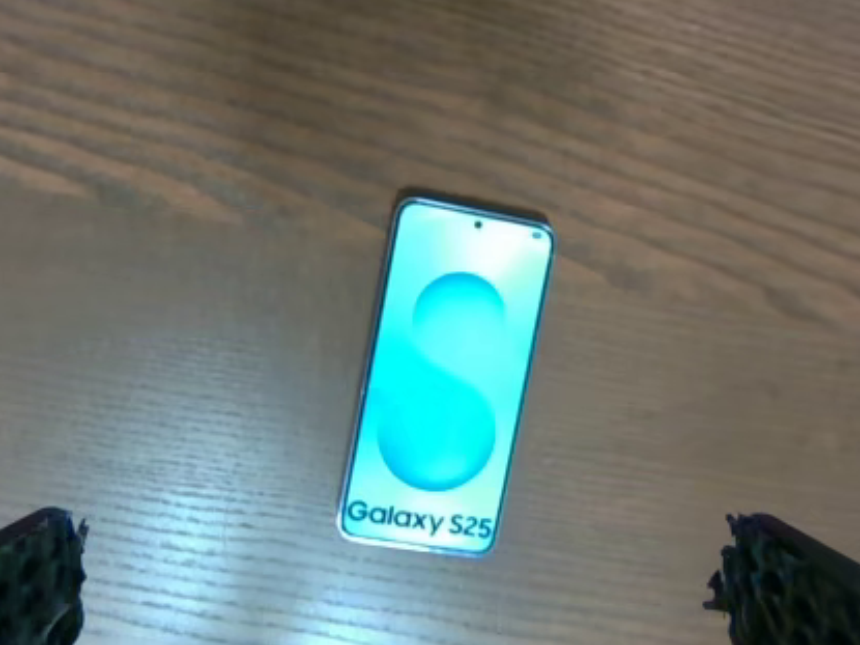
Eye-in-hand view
| physical length of the phone | 6 inches. |
| the phone grasp width | 3 inches. |
